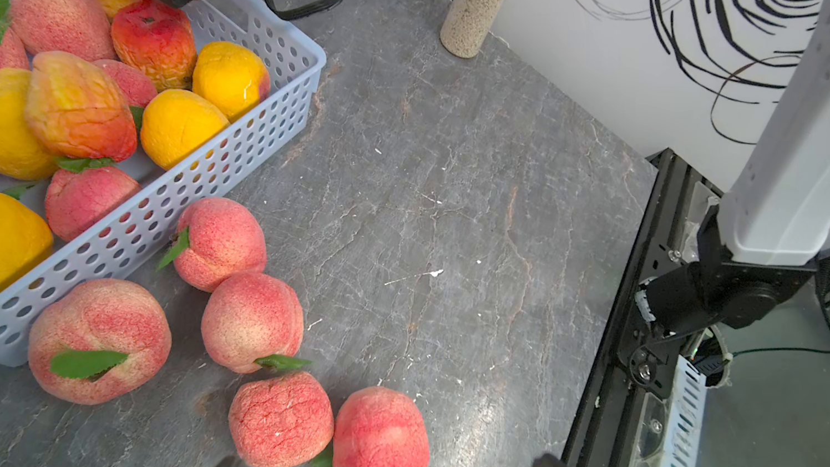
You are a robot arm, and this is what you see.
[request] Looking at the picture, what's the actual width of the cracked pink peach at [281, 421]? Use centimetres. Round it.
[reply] About 7 cm.
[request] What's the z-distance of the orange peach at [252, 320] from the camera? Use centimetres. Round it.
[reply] About 25 cm.
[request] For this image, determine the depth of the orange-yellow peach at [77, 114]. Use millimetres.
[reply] About 246 mm.
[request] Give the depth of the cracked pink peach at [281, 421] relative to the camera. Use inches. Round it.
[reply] About 10 in.
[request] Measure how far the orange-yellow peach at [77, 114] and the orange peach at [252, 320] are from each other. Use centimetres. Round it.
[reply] About 17 cm.
